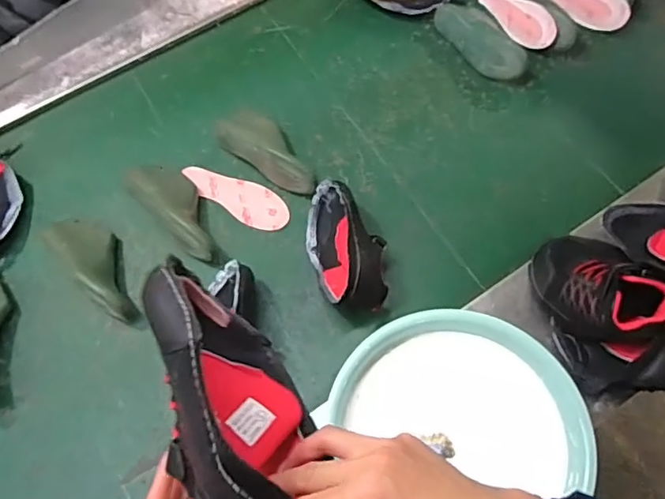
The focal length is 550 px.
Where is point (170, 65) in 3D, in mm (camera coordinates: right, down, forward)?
(-325, -368, 1102)

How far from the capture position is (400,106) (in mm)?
1023

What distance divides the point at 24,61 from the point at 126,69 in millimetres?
182

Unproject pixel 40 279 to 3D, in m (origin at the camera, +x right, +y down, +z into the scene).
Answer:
(-0.479, 0.049, 0.902)

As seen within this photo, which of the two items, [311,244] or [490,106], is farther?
[490,106]

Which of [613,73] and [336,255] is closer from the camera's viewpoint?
[336,255]

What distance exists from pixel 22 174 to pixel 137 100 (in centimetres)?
24.8

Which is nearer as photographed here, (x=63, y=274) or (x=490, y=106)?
(x=63, y=274)

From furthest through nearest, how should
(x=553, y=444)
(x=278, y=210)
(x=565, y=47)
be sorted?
1. (x=565, y=47)
2. (x=278, y=210)
3. (x=553, y=444)

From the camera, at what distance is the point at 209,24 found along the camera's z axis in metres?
1.126

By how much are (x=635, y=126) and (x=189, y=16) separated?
891mm

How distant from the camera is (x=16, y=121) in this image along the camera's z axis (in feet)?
3.421

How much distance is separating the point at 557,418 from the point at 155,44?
38.93 inches

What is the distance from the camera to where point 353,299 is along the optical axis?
2.664 ft

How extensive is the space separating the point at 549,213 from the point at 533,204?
1.21 inches

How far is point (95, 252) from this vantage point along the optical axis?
0.908 m

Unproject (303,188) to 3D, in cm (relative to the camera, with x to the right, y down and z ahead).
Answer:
(-4.9, -10.4, 93.4)

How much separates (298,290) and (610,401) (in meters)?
0.475

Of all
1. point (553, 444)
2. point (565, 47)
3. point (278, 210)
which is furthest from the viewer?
point (565, 47)

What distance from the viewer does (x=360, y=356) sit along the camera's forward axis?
69.2 cm

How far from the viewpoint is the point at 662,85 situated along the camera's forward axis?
995 millimetres

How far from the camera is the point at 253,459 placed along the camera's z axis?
1.216ft

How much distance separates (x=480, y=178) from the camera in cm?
96.3
